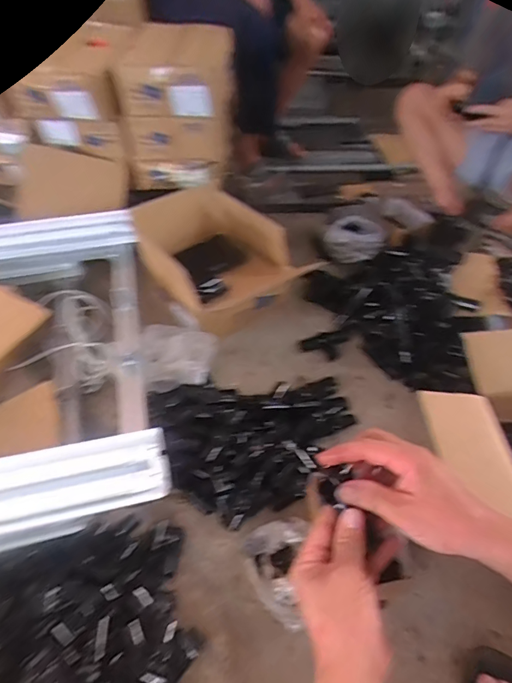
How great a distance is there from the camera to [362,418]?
0.971 m

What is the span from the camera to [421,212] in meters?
1.636

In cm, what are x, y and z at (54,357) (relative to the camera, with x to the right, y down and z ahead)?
(-50.9, 4.1, 107.8)

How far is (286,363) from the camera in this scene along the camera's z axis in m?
1.108

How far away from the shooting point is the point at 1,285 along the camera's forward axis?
113.3cm

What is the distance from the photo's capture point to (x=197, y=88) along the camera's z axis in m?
1.331

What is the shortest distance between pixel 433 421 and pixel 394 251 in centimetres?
60.6

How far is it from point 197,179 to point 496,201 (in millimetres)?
1168

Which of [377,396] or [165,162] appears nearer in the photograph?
[377,396]

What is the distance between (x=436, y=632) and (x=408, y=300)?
0.751 metres

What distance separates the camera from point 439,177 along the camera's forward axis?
1.785 metres

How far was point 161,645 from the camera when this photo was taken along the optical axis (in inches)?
25.80

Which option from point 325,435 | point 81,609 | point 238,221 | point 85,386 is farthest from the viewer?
point 238,221

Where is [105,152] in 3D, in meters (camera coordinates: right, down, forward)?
(-0.512, -0.640, 1.451)

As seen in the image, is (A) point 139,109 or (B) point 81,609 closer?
(B) point 81,609

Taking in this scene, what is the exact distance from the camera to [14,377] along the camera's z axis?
108.0 centimetres

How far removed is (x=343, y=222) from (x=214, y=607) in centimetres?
117.2

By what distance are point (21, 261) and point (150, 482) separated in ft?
3.073

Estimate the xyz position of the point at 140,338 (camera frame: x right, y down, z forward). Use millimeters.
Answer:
(-274, -7, 1016)

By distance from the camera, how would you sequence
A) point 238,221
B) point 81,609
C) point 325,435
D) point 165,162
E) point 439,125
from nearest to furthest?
point 81,609
point 325,435
point 238,221
point 165,162
point 439,125

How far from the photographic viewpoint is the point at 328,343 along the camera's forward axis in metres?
1.136

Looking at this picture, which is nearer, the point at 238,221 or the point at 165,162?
the point at 238,221

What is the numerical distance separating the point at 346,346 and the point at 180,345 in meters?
0.435
